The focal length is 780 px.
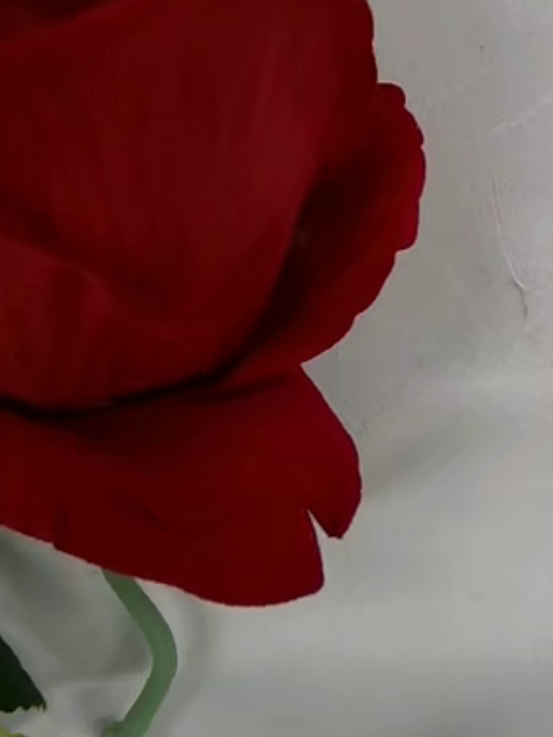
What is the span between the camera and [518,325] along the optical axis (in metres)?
0.123

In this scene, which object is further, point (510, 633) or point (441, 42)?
point (510, 633)

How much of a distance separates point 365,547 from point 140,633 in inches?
1.82

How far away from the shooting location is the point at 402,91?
11.0cm

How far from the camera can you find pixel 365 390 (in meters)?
0.128

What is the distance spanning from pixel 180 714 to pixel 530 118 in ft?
0.404

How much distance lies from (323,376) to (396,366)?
12mm

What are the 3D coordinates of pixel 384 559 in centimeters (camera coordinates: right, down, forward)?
(1.9, 3.4, 13.5)

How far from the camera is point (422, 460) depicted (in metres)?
0.130

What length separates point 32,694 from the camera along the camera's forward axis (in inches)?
4.69

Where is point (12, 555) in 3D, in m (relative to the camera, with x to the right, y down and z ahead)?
(-0.049, 0.035, 0.142)

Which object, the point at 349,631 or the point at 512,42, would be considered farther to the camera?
the point at 349,631

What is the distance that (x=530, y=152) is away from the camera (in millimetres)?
117

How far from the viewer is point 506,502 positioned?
0.429ft

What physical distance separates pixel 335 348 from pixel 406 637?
56mm

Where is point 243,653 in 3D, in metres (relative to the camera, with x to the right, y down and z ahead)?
(-0.006, 0.054, 0.143)

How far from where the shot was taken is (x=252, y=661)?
143 mm

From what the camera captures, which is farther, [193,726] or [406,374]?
[193,726]

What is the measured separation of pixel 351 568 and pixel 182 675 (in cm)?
4.0

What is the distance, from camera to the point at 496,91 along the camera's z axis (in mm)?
115

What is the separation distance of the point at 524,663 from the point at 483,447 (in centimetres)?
4.4
